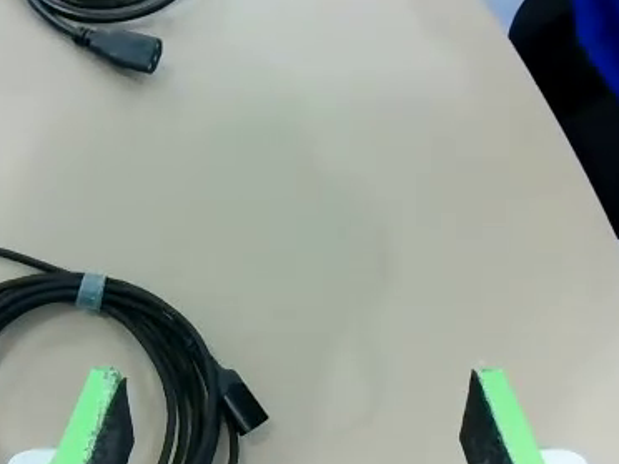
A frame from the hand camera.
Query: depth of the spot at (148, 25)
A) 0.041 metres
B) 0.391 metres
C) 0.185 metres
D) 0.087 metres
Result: B
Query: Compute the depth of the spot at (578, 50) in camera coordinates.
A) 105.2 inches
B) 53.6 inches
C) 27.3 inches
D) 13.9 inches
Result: C
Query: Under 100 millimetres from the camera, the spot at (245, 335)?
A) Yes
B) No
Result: B
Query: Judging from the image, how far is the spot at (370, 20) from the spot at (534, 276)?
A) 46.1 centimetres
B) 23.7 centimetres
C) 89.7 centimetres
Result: B
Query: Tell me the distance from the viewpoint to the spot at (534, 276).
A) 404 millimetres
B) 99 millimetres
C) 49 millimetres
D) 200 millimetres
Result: A
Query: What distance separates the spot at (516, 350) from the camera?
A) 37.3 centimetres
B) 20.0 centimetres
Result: A
